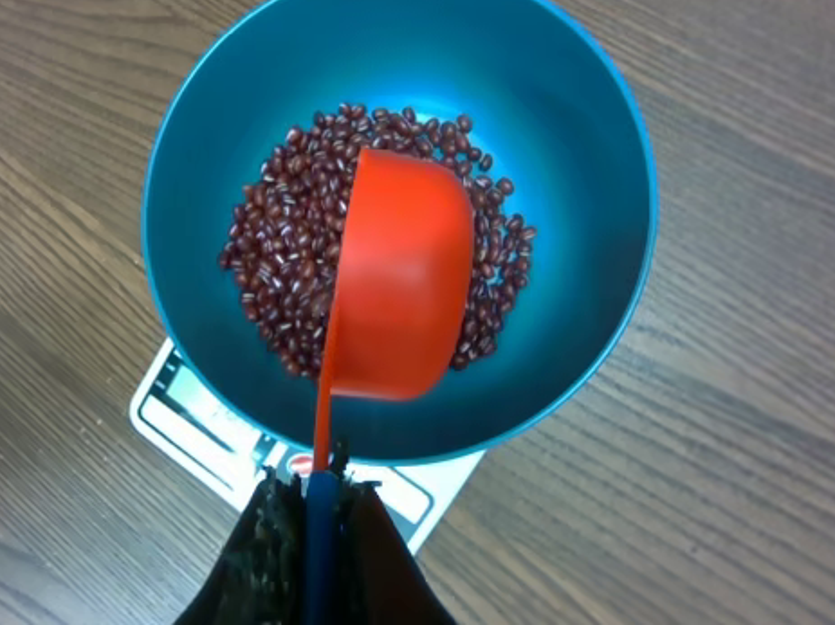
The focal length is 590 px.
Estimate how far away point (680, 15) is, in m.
0.277
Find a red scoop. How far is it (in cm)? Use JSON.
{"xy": [394, 274], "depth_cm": 12.5}
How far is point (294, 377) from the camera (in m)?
0.236
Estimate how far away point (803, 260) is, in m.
0.258
